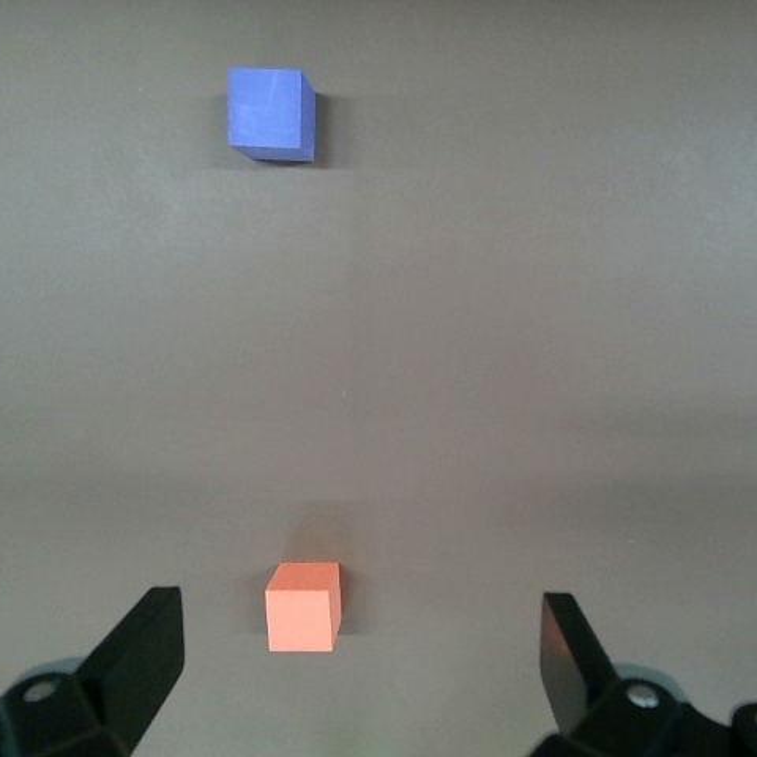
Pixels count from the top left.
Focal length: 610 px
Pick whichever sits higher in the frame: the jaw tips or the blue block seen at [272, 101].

The blue block seen at [272, 101]

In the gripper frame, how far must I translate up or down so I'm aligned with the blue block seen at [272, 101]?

Up: 24.6 centimetres

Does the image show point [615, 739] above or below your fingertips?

Below

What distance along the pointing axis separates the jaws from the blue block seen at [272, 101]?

About 36.0 centimetres

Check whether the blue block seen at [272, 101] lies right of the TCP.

No

